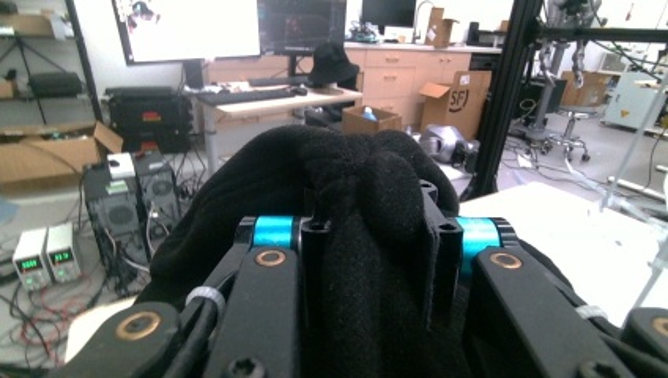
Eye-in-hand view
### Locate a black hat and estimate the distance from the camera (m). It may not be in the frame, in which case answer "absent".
(347, 207), 0.09 meters

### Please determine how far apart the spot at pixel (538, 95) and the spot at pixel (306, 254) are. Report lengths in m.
4.13

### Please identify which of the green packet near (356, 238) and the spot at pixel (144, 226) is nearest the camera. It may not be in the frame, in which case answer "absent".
absent

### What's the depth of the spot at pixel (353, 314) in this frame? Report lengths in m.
0.07

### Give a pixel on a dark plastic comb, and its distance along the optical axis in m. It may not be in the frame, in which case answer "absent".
absent

